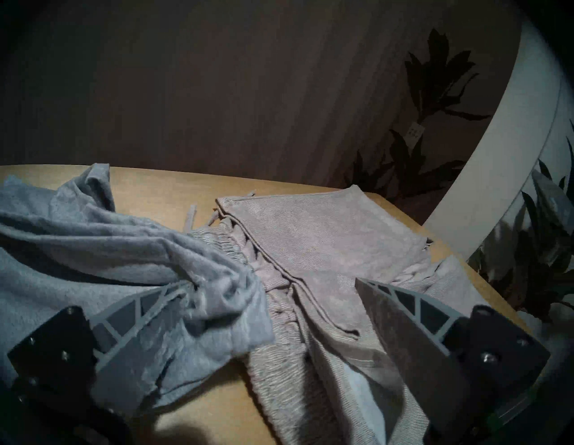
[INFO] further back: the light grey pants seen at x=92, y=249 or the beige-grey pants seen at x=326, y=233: The beige-grey pants.
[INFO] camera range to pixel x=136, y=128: 0.687 m.
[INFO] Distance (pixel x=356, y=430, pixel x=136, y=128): 0.915 m.
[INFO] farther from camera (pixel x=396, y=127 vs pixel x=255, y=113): Pixel x=396, y=127.
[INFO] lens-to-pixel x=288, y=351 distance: 0.148 m.
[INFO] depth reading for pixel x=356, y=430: 0.114 m.
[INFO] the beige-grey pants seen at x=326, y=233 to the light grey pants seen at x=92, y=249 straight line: 0.283 m.
